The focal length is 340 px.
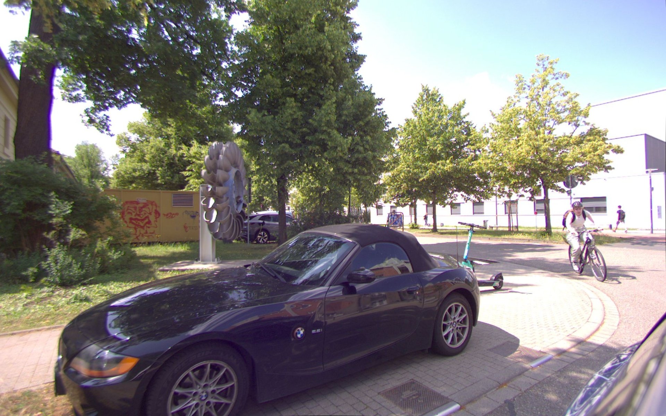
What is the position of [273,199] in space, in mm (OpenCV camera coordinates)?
(-6924, -512, 43376)

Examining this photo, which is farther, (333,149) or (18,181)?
(333,149)

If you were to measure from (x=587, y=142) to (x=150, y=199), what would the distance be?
66.9 feet

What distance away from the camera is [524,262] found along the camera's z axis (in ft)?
33.1

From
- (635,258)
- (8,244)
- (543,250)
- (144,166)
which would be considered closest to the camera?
(8,244)

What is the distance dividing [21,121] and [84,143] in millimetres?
80793

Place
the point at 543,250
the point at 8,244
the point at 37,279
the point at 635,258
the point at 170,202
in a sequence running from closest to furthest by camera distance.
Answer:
the point at 37,279 < the point at 8,244 < the point at 635,258 < the point at 543,250 < the point at 170,202

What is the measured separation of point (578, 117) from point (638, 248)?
23.6ft

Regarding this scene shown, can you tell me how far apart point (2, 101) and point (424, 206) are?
142ft

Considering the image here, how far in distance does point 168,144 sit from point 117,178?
562 centimetres

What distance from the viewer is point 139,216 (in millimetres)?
16442

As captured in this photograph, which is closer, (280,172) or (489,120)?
(280,172)

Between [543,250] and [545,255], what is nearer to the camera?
[545,255]

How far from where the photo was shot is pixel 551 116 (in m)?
15.7

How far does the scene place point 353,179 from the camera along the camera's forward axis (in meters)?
10.5

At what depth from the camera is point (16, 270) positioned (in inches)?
271

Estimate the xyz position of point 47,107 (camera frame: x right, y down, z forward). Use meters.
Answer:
(-9.30, -3.07, 11.41)

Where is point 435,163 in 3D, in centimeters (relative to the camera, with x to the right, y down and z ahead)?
(634, -229, 2035)

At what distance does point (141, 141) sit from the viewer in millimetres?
28276

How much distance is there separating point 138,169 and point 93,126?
34.0 ft

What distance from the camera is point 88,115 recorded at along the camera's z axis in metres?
16.5

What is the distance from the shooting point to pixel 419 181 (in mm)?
22019

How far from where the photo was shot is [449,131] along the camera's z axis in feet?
67.8
